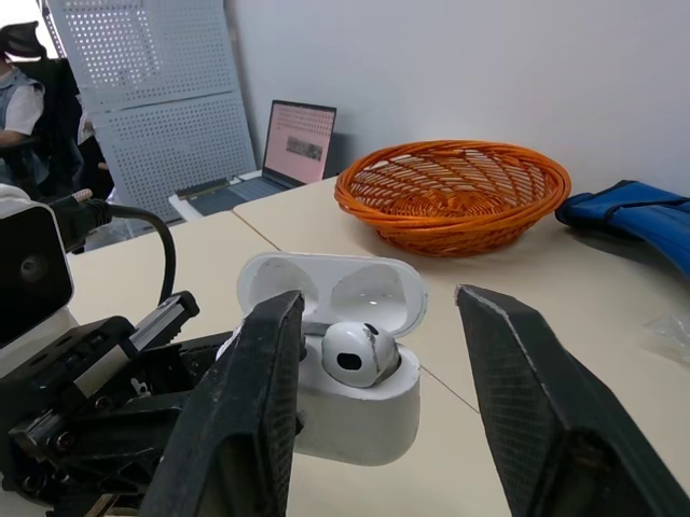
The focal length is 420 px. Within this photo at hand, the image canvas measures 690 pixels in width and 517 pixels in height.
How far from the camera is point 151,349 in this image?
14.8 cm

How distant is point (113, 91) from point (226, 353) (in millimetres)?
1347

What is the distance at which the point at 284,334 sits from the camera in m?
0.08

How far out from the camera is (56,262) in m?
0.14

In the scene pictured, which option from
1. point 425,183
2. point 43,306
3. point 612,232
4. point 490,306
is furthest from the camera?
point 425,183

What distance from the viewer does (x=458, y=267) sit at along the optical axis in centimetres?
45.9

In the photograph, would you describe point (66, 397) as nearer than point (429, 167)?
Yes

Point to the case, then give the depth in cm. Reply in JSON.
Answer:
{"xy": [356, 403], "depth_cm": 9.9}

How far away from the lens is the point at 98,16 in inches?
42.46

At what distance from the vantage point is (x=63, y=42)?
1065 millimetres

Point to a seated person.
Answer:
(23,107)

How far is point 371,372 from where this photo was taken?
0.10m

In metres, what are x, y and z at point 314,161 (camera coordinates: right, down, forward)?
(-0.078, -0.238, 1.004)

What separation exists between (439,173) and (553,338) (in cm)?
56.6

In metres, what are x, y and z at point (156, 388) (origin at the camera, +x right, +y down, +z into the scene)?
(-0.067, 0.045, 0.148)

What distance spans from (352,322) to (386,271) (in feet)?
0.05

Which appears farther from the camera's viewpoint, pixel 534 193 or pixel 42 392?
pixel 534 193

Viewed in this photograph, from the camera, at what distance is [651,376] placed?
1.047 ft
